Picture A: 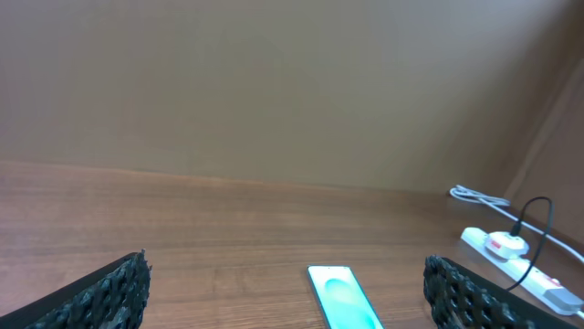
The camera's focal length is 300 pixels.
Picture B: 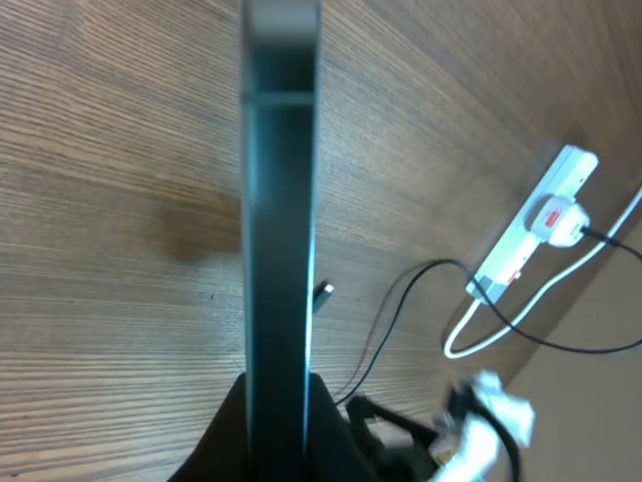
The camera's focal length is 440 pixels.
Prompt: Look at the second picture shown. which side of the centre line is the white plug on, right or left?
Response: right

